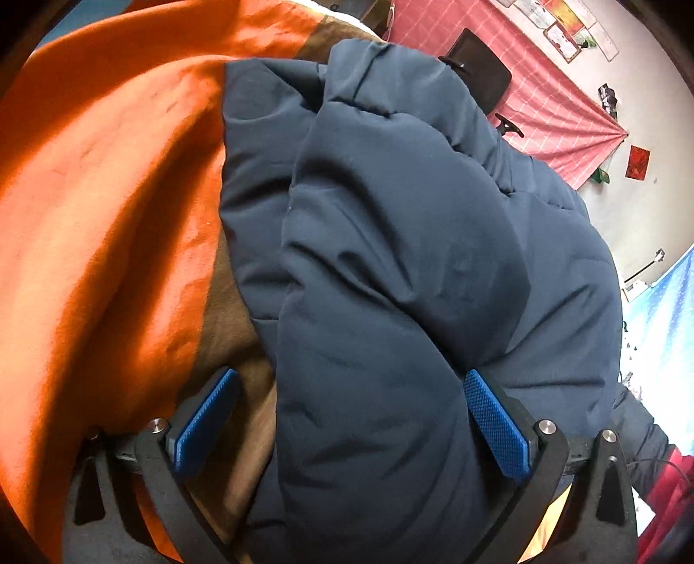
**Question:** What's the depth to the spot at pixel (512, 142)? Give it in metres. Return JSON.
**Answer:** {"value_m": 1.313}

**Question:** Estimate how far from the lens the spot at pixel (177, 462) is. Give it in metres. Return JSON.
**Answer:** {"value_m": 0.050}

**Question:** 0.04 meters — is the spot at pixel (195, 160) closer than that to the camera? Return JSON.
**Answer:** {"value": false}

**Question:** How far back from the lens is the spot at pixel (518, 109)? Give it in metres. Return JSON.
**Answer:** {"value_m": 1.105}

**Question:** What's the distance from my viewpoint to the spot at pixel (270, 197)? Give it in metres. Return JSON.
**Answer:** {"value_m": 0.100}

